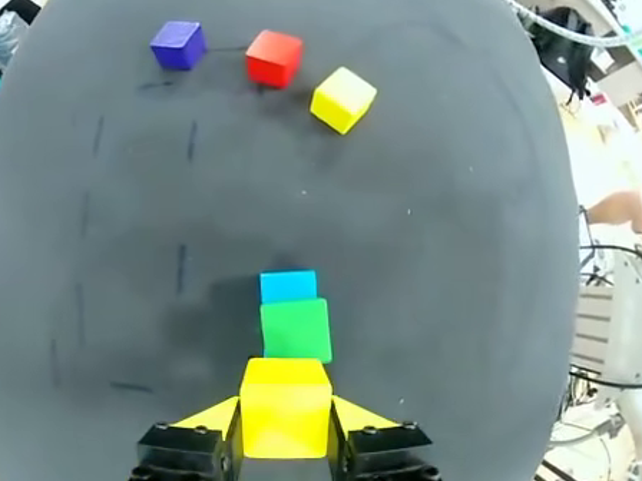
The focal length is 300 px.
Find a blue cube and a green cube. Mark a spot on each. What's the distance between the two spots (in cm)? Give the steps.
Blue cube: pixel (179, 45), depth ≈ 15.6 cm
Green cube: pixel (294, 327), depth ≈ 13.4 cm
Offset across the image ≈ 20.9 cm
Depth offset = 15.6 − 13.4 = 2.2 cm
Distance = √(offset across the image² + depth offset²) = √(20.9² + 2.2²) = 21.0 cm
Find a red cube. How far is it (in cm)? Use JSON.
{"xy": [275, 52], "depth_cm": 15.9}
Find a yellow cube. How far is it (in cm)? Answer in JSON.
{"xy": [346, 95], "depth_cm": 16.1}
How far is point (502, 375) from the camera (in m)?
0.202
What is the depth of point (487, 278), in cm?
19.9
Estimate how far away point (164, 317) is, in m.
0.192
